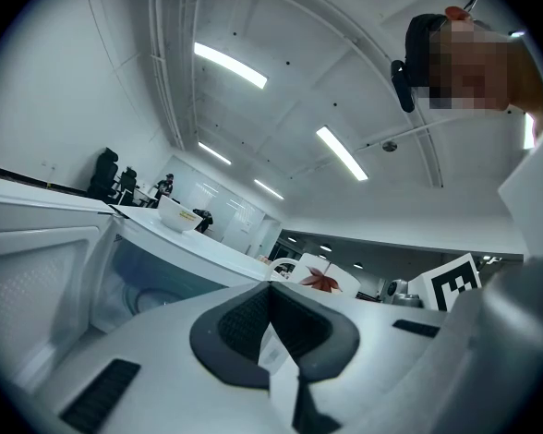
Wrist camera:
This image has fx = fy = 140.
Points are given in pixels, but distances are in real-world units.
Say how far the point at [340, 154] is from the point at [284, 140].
About 6.5 ft.
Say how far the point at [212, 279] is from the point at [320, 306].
About 0.6 ft.
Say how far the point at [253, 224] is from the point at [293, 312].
About 17.6 ft.
